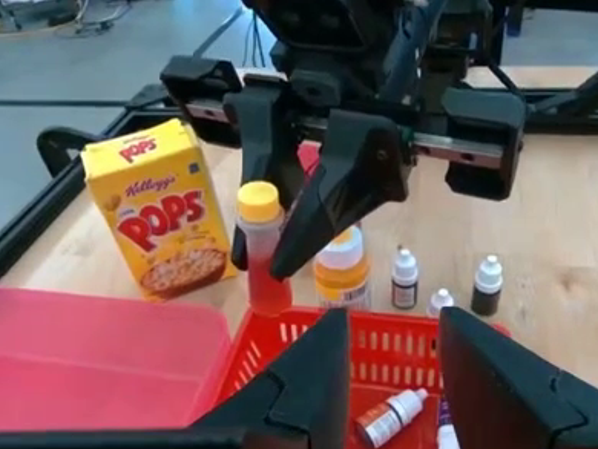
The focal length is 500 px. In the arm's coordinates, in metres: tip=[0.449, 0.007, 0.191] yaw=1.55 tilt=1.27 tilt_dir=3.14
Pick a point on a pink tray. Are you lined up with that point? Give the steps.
Pink tray: at (17, 347)
Spot straight below the gripper: below the picture
Offset right in the picture ≈ -0.249 m
Offset up in the picture ≈ 0.151 m
Picture right, in the arm's axes = (cos(yaw), sin(yaw)) = (cos(1.55), sin(1.55)) = (0.021, 1.000)
Picture up, in the arm's axes = (-sin(yaw), cos(yaw)) = (-1.000, 0.021)
Move = offset right × picture right + offset up × picture up = -0.249 × (0.021, 1.000) + 0.151 × (-1.000, 0.021) = (-0.156, -0.246) m
Goal = tip + move = (0.449, 0.007) + (-0.156, -0.246) = (0.293, -0.239) m
Length of the move = √((-0.156)² + (-0.246)²) = 0.291 m
Lined up (within 0.02 m)? 0.291 ≥ 0.02, so no
